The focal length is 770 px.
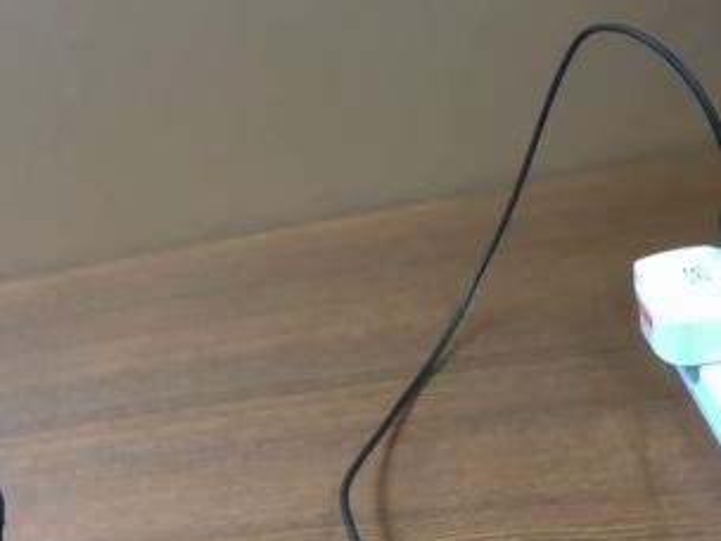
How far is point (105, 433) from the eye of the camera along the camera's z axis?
1.485ft

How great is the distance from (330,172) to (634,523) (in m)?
0.388

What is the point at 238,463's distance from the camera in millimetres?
400

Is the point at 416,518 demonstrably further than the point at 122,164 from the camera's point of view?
No

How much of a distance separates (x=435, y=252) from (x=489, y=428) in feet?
0.628

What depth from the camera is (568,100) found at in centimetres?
58.6

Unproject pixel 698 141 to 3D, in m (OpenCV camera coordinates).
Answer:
(0.266, -0.102, 0.594)

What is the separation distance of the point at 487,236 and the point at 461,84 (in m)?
0.125

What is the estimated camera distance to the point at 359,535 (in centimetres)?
34.0

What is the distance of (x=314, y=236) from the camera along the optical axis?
2.029ft

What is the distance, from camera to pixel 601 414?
0.366m

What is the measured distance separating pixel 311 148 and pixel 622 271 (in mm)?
268

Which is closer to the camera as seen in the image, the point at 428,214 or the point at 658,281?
the point at 658,281

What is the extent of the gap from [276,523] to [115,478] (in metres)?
0.107

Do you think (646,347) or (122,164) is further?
(122,164)

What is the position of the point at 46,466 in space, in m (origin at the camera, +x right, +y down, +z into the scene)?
(-0.176, 0.109, 0.439)

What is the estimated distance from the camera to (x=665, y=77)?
57.2cm

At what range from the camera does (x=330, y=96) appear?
59.5cm

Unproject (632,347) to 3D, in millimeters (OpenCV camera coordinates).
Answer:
(142, 40, 402)

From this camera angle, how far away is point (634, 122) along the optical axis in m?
0.591

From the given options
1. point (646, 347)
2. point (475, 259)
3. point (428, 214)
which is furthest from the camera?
point (428, 214)

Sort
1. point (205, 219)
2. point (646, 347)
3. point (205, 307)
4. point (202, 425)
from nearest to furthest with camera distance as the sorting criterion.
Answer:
point (646, 347) → point (202, 425) → point (205, 307) → point (205, 219)

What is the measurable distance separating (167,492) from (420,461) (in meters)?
0.130
